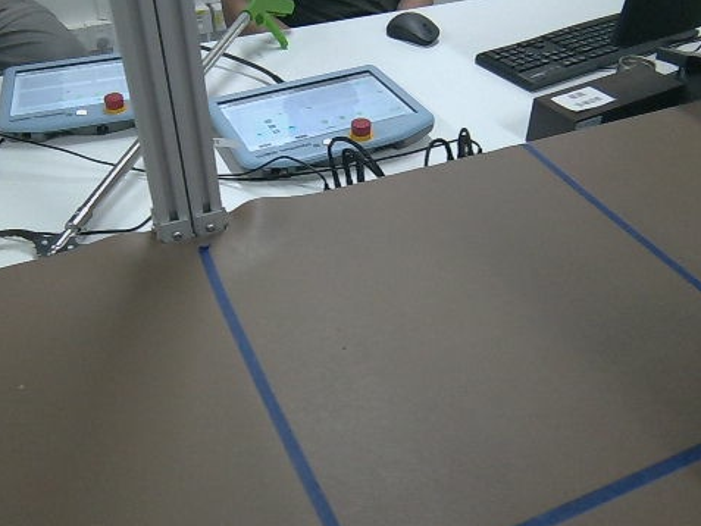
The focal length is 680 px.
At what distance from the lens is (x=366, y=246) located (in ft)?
2.138

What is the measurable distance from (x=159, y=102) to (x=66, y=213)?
0.366 meters

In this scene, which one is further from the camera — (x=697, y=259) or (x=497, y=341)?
(x=697, y=259)

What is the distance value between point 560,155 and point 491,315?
284mm

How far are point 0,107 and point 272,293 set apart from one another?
26.35 inches

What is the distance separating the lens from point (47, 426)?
0.488m

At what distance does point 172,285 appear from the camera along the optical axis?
1.976 feet

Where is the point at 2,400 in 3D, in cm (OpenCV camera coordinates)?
(-26.1, 10.3, 50.4)

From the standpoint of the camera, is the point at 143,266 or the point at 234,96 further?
the point at 234,96

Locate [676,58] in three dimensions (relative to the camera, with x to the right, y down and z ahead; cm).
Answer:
(54.7, -34.5, 116.2)

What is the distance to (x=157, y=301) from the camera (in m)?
0.587

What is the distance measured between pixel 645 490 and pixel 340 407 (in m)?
0.214

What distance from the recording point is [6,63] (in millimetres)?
1235

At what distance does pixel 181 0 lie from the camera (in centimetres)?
52.1

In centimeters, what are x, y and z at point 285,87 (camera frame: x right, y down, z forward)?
(-10.1, -27.5, 106.5)

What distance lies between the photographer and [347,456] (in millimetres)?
475

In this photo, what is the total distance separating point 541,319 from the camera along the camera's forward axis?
1.909 feet

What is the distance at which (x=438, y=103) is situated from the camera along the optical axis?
1098mm

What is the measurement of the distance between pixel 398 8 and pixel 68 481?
1.397 metres

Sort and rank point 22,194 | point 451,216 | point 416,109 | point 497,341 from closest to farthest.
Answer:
1. point 497,341
2. point 451,216
3. point 22,194
4. point 416,109

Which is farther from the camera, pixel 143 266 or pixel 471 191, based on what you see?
pixel 471 191

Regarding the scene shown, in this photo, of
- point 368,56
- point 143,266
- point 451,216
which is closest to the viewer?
point 143,266

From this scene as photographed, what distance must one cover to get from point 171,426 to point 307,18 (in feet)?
4.190
